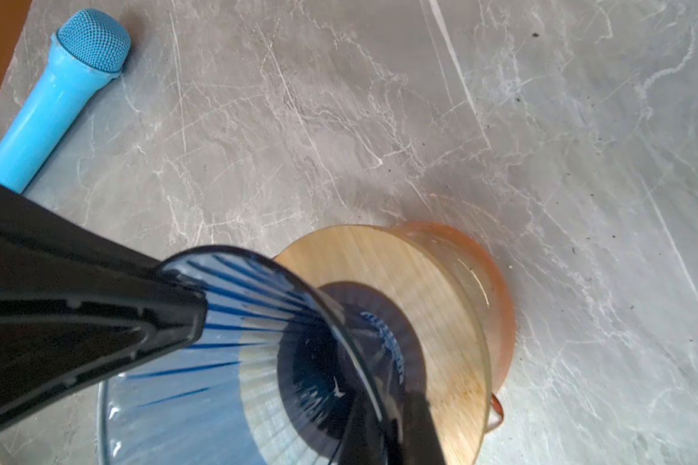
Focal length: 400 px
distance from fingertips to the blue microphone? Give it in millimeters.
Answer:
362mm
